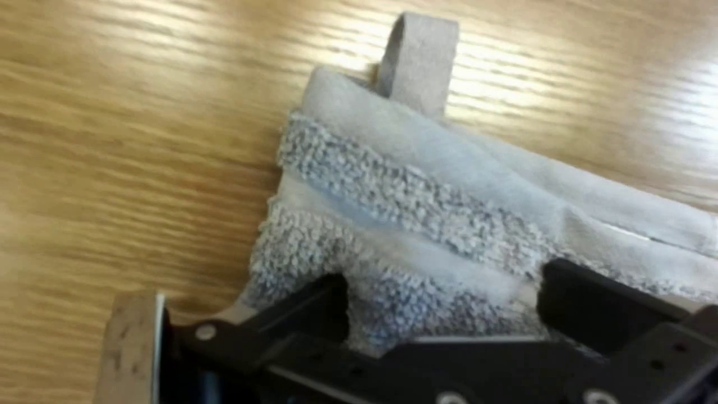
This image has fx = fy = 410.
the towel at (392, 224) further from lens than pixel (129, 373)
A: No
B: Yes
B

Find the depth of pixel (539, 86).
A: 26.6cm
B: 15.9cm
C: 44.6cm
B

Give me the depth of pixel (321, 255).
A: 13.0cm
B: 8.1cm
A

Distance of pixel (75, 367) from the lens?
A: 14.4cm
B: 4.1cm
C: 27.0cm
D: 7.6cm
A

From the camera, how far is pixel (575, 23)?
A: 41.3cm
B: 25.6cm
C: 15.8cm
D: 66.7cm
C

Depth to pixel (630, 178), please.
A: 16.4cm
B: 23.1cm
A

